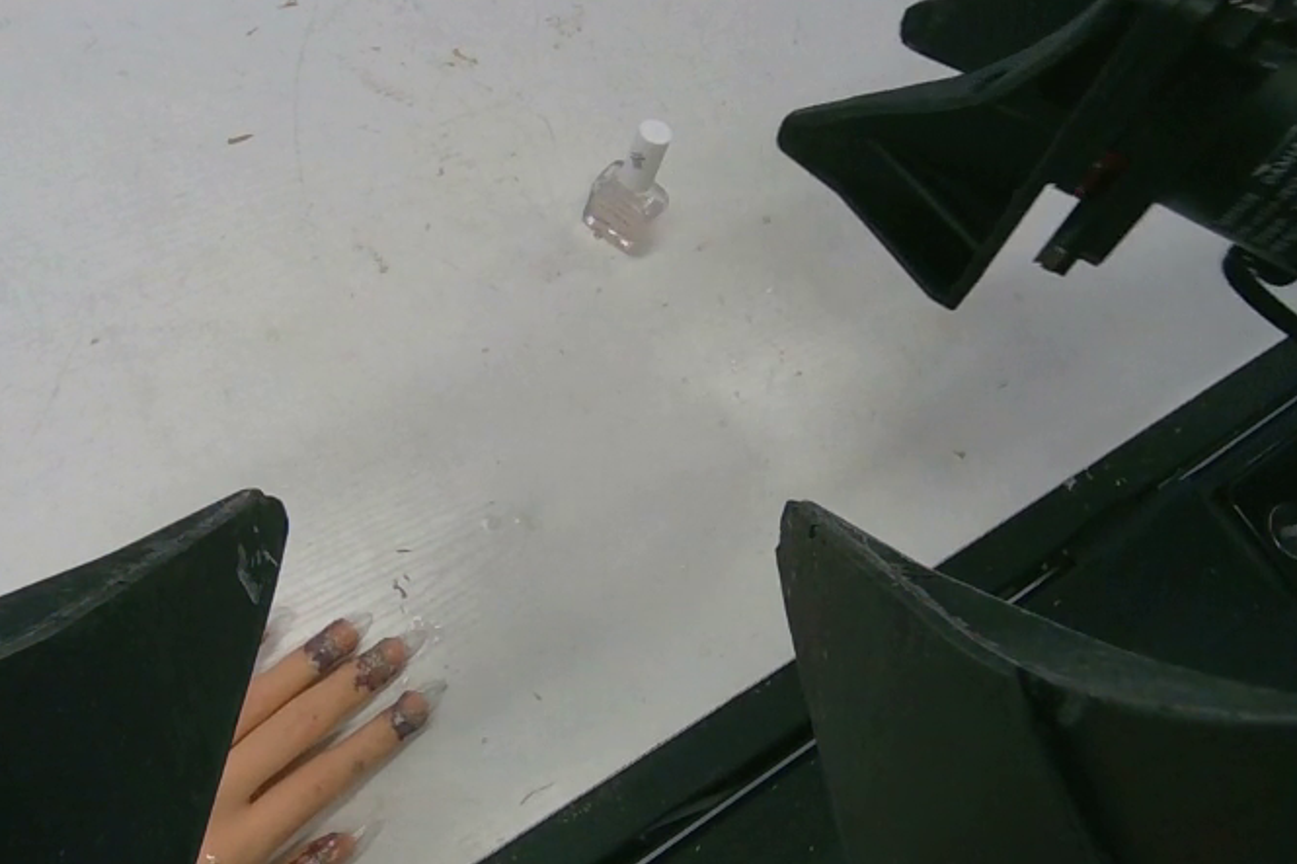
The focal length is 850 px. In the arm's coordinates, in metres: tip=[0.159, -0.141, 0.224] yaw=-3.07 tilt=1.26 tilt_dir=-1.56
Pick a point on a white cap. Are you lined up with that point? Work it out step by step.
White cap: at (636, 172)
Spot straight below the gripper: (458, 647)
Error right in the picture ≈ 0.070 m
Error up in the picture ≈ 0.211 m
Picture right, in the arm's axes = (cos(yaw), sin(yaw)) = (cos(-3.07), sin(-3.07)) = (-0.997, -0.072)
Picture up, in the arm's axes = (-sin(yaw), cos(yaw)) = (0.072, -0.997)
Move = error right × picture right + error up × picture up = 0.070 × (-0.997, -0.072) + 0.211 × (0.072, -0.997) = (-0.055, -0.215) m
Goal = tip + move = (0.159, -0.141) + (-0.055, -0.215) = (0.104, -0.356) m
Length of the move = √((-0.055)² + (-0.215)²) = 0.222 m
Lined up (within 0.02 m)? 0.222 ≥ 0.02, so no
